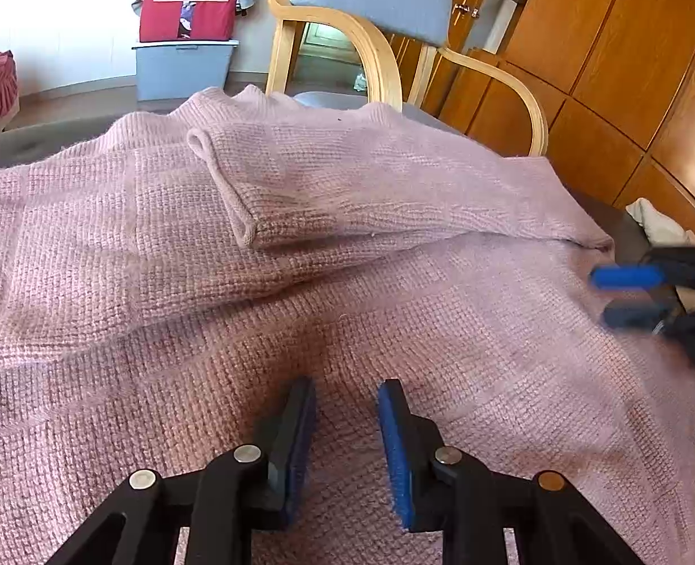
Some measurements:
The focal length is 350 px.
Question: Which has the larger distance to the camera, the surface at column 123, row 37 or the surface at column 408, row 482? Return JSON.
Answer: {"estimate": "surface at column 123, row 37"}

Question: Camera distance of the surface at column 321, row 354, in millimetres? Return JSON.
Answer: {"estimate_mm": 115}

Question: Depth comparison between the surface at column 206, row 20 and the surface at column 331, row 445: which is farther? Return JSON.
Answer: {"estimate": "surface at column 206, row 20"}

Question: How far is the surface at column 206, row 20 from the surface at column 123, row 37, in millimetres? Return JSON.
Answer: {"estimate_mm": 648}

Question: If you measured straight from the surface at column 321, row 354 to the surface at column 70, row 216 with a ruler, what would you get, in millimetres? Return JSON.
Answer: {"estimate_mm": 111}

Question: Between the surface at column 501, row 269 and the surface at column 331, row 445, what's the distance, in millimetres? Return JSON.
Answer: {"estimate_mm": 132}

